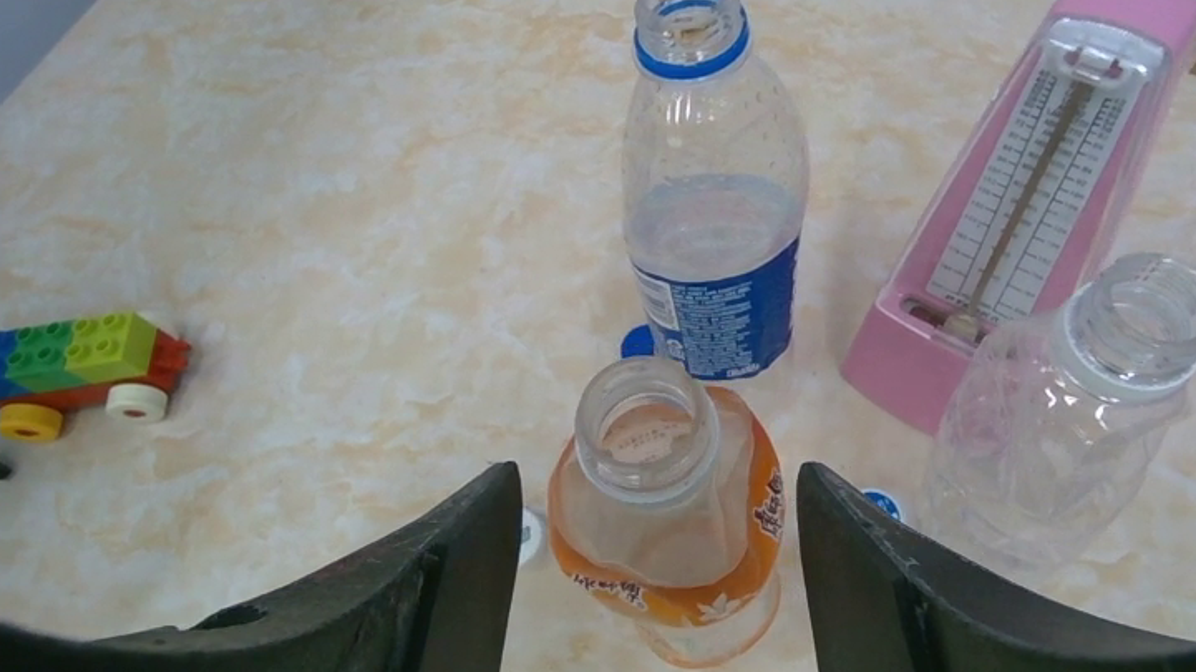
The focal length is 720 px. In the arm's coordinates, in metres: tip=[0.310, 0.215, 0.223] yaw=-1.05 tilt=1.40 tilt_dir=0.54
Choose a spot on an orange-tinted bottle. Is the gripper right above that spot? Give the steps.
Orange-tinted bottle: at (666, 496)
Spot straight below the gripper: (665, 494)
Offset right in the image ≈ 0.000 m
Offset up in the image ≈ 0.000 m
Image right, in the arm's axes = (cos(yaw), sin(yaw)) = (cos(-1.05), sin(-1.05)) = (0.498, -0.867)
Image up, in the arm's axes = (-sin(yaw), cos(yaw)) = (0.867, 0.498)
Move = offset right × image right + offset up × image up = 0.000 × (0.498, -0.867) + 0.000 × (0.867, 0.498) = (0.000, 0.000) m
New position = tip + move = (0.310, 0.215) + (0.000, 0.000) = (0.310, 0.215) m
Length of the move = √(0.000² + 0.000²) = 0.000 m
Lined up (within 0.02 m)? 0.000 < 0.02, so yes
